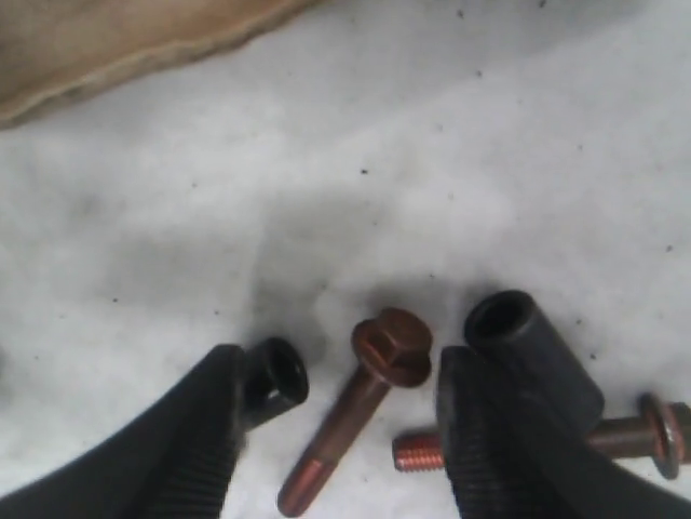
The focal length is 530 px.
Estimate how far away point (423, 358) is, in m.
0.129
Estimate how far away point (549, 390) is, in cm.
12.2
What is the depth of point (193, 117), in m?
0.115
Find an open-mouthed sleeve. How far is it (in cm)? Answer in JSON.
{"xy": [534, 350], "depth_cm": 11.9}
